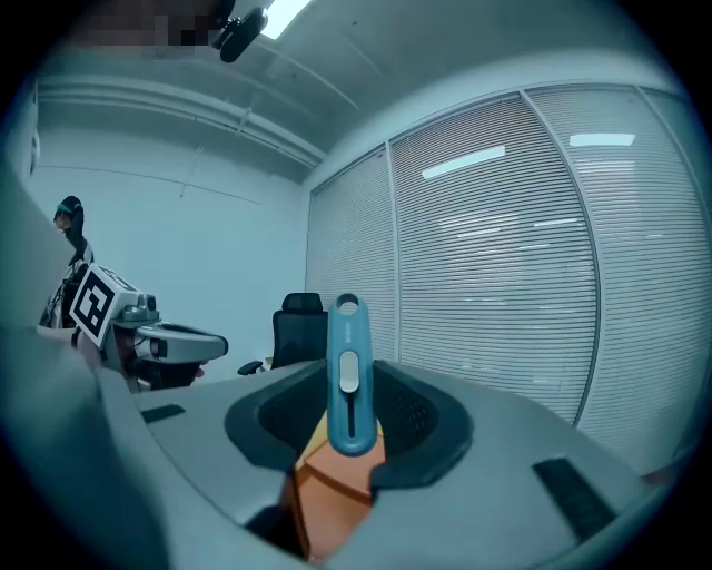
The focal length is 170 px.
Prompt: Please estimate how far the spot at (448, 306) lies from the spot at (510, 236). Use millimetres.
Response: 478

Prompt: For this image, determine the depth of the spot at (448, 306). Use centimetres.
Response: 83.4

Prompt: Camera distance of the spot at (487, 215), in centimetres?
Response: 70.6

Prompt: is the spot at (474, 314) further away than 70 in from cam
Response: no

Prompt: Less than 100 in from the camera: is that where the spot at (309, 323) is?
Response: yes

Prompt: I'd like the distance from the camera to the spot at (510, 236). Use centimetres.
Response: 63.3

